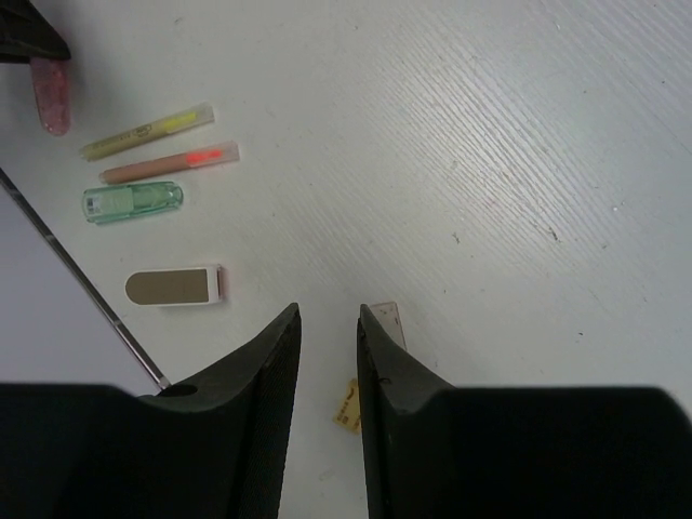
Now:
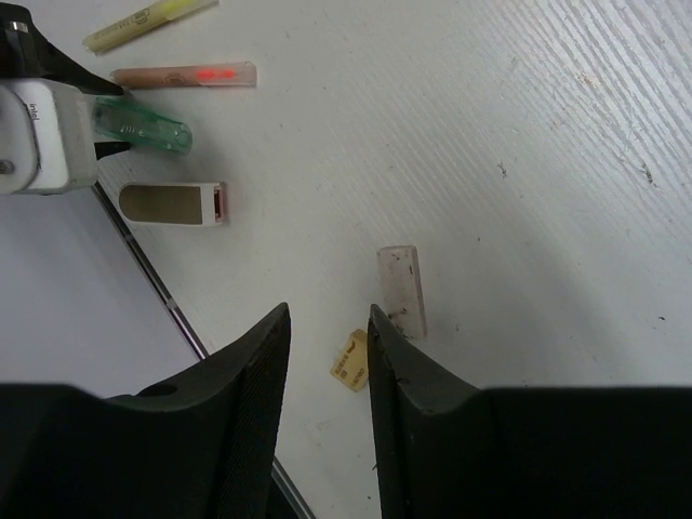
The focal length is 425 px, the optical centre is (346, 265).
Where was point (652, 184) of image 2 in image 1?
[557, 240]
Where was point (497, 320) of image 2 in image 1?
[467, 353]
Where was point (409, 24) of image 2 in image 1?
[375, 137]
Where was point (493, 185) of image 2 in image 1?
[450, 249]
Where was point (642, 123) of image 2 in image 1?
[544, 201]
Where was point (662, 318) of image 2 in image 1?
[581, 333]
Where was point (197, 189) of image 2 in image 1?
[202, 271]
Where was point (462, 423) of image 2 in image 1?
on the gripper
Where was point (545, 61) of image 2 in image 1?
[475, 162]
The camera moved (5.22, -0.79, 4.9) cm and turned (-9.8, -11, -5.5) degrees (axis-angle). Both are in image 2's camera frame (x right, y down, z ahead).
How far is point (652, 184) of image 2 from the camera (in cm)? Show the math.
In image 1: (557, 240)
Lens distortion: small
Corrected for the turn = (557, 240) rotated by (9.8, 11, 5.5) degrees = (683, 185)
Shift in x = 683 - 652 = 31 px
Pixels from centre = 683 - 346 = 337 px
Depth = (focal length * move right - pixels from centre * move ahead) / shift = (425 * 5.22 - 337 * 4.9) / 31 = (2218.5 - 1651.3) / 31 = 567.2 / 31 = 18.3 cm
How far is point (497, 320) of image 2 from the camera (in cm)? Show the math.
In image 1: (467, 353)
Lens distortion: small
Corrected for the turn = (467, 353) rotated by (9.8, 11, 5.5) degrees = (551, 298)
Shift in x = 551 - 497 = 54 px
Pixels from centre = 551 - 346 = 205 px
Depth = (focal length * move right - pixels from centre * move ahead) / shift = (425 * 5.22 - 205 * 4.9) / 54 = (2218.5 - 1004.5) / 54 = 1214 / 54 = 22.5 cm
